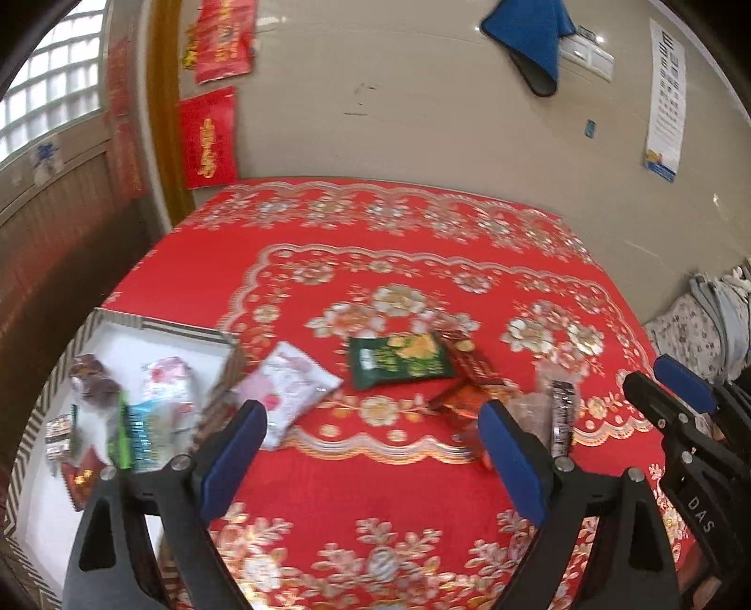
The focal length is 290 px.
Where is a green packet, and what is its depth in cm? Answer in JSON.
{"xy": [392, 359], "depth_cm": 25.0}
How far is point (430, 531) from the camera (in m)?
0.159
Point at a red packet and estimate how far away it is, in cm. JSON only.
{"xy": [207, 117], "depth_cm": 48.2}
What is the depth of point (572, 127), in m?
0.439
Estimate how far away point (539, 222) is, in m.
0.540
